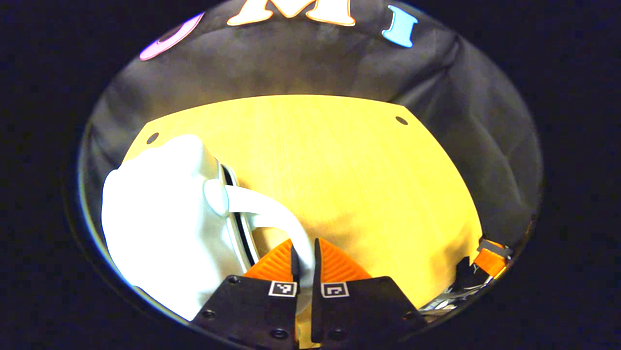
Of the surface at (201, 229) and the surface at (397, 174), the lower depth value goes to the surface at (201, 229).
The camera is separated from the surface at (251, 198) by 14.6cm.
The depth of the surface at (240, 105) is 40.5cm.
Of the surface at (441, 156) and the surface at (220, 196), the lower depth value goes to the surface at (220, 196).
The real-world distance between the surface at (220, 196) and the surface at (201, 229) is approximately 4.4cm.
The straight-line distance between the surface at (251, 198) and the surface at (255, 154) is 18.5cm.
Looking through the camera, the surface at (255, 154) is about 30.5cm away.
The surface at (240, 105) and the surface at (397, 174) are 49.2cm apart.
